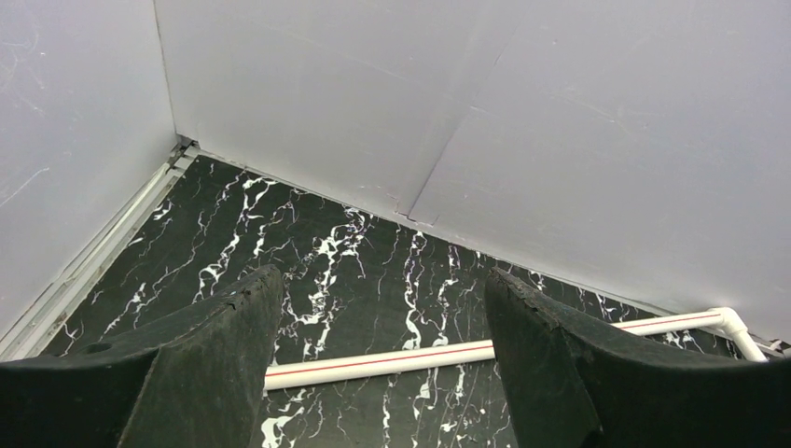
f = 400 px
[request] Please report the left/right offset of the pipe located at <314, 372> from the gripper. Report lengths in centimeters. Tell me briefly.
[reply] 8.1 cm left or so.
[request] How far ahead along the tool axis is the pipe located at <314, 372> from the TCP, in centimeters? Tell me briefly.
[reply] Approximately 8.4 cm.
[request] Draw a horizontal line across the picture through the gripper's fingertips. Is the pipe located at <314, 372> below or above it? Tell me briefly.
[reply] In the picture, the pipe located at <314, 372> is below the gripper's fingertips.
